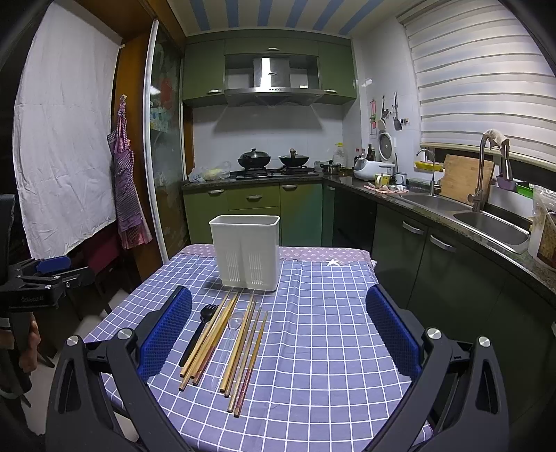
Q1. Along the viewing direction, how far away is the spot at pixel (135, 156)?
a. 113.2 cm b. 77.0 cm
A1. a

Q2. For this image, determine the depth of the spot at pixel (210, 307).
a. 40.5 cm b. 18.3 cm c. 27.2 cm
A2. a

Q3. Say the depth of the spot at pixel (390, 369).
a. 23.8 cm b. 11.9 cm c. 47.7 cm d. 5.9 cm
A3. a

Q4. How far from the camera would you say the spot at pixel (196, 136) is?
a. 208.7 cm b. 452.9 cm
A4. a

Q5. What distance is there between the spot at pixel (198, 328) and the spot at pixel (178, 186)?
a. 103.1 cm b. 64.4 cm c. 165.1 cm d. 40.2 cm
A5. c

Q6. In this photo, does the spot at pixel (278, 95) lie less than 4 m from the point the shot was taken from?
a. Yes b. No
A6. a

